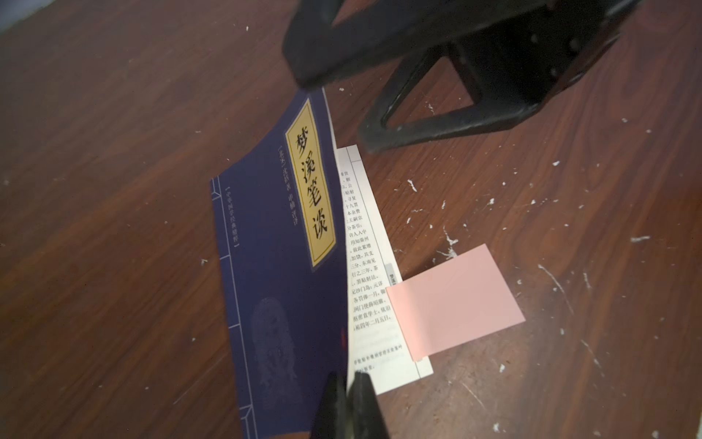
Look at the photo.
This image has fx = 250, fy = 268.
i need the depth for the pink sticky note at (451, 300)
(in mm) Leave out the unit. 186
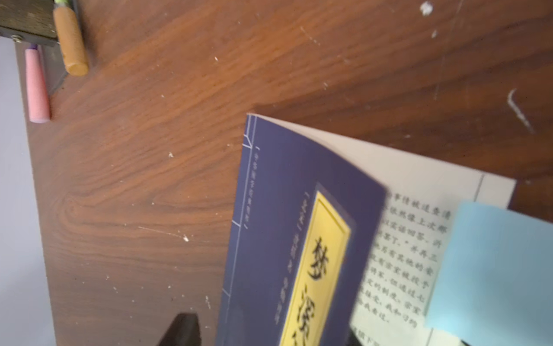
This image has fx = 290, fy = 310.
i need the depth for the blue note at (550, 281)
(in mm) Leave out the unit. 114
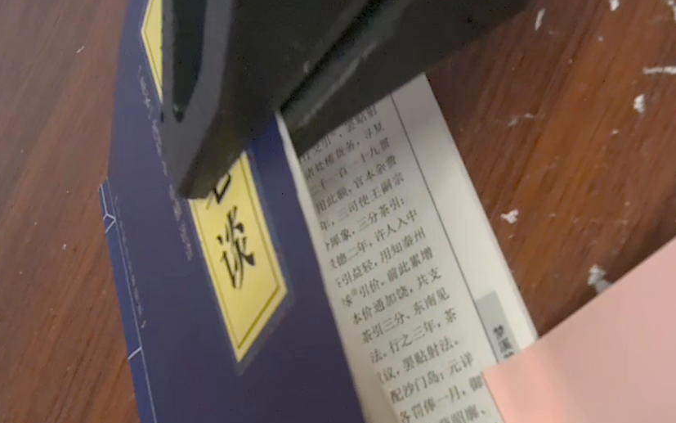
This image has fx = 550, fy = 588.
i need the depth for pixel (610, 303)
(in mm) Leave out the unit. 122
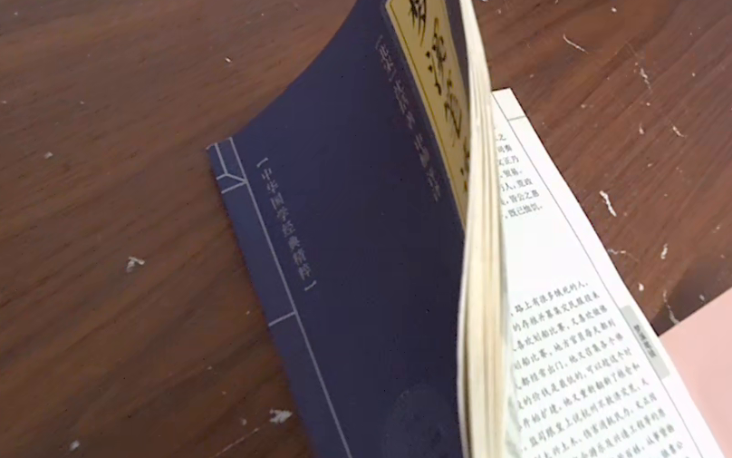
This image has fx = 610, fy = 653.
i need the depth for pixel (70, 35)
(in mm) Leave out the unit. 245
